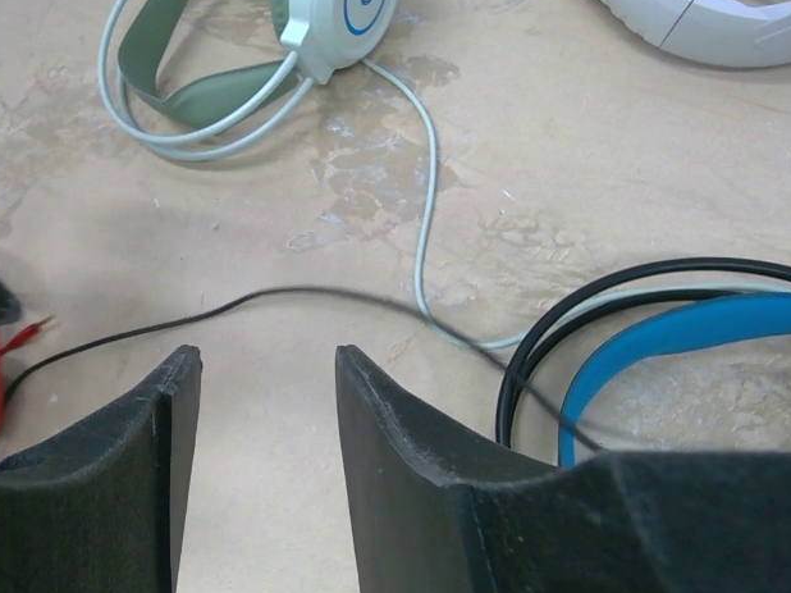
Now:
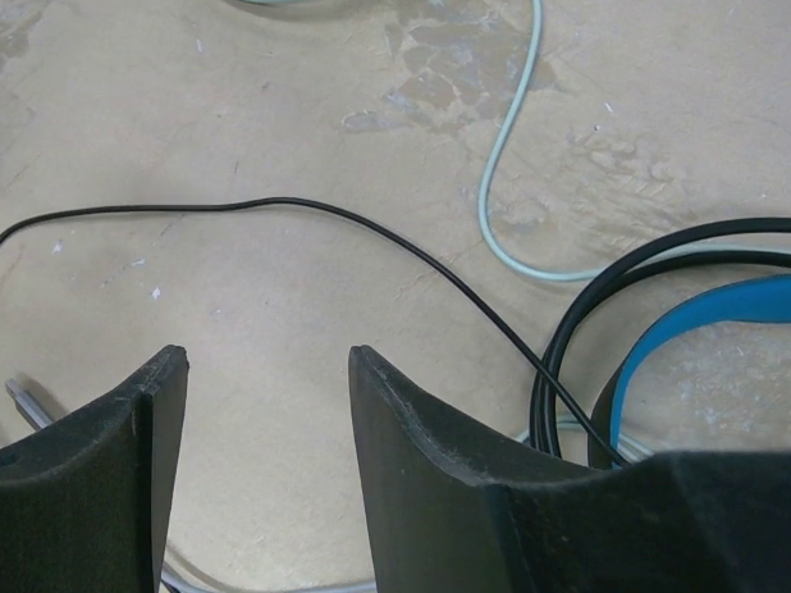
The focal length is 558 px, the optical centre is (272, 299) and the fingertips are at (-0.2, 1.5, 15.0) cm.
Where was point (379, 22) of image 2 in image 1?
[303, 158]
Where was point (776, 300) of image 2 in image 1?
[686, 329]
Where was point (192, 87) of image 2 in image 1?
[156, 239]
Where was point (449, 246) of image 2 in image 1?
[399, 335]
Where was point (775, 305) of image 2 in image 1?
[686, 334]
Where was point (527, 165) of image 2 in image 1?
[451, 253]
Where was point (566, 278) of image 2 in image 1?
[503, 344]
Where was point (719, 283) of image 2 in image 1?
[633, 322]
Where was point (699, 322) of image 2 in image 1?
[627, 360]
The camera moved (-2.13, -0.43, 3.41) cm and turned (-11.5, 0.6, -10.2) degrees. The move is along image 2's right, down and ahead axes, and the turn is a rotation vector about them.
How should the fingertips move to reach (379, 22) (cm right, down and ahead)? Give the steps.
Match in image 1: (303, 158)
Lens distortion: small
Corrected for the turn = (303, 158) rotated by (11.5, -0.6, 10.2) degrees = (336, 40)
Disparity in x = 336 - 379 = -43 px
Pixels from centre = 336 - 272 = 64 px
Depth = (focal length * move right - pixels from centre * move ahead) / disparity = (558 * (-2.13) - 64 * 3.41) / (-43) = (-1188.54 - 218.24) / (-43) = -1406.78 / (-43) = 32.7 cm
Right of the camera ≈ 6.3 cm
Down from the camera ≈ -16.4 cm
Offset = (right, down, depth) - fingertips = (6.3, -16.4, 32.7) - (-0.2, 1.5, 15.0) = (6.5, -17.9, 17.7) cm
If I closed now, would that point be between the fingertips? no
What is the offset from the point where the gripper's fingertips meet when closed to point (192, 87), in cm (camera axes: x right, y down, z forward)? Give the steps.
Match in image 1: (156, 239)
Lens distortion: small
Corrected for the turn = (156, 239) rotated by (11.5, -0.6, 10.2) degrees = (168, 100)
Disparity in x = 168 - 192 = -24 px
Pixels from centre = 168 - 272 = -104 px
Depth = (focal length * move right - pixels from centre * move ahead) / disparity = (558 * (-2.13) - (-104) * 3.41) / (-24) = (-1188.54 - (-354.64)) / (-24) = -833.9 / (-24) = 34.7 cm
Right of the camera = (x - centre x) * depth / focal length = (192 - 272) * 34.7 / 558 = -5.0 cm
Down from the camera = (y - centre y) * depth / focal length = (87 - 299) * 34.7 / 558 = -13.2 cm
Offset = (right, down, depth) - fingertips = (-5.0, -13.2, 34.7) - (-0.2, 1.5, 15.0) = (-4.8, -14.7, 19.7) cm
If I closed now, would that point be between the fingertips? no
